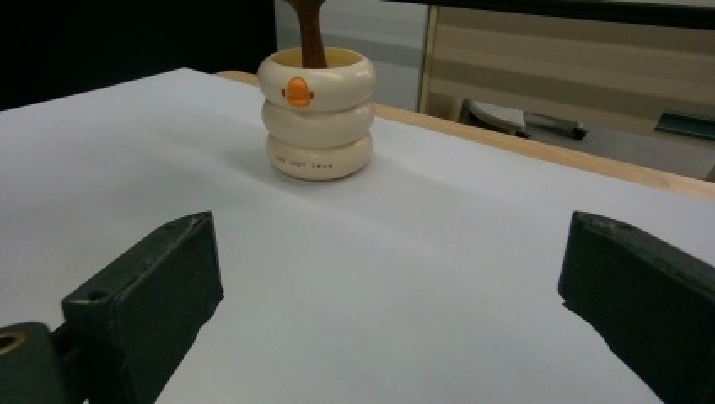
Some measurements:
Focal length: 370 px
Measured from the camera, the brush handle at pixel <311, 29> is 12 inches away.
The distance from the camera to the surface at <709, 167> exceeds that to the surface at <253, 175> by 51 inches.
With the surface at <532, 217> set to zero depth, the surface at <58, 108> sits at 7 inches.
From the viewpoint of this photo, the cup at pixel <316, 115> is 12 inches away.
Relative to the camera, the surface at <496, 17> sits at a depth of 49 inches.
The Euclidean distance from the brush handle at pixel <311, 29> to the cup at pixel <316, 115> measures 3 inches.
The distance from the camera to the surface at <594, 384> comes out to 7 inches.
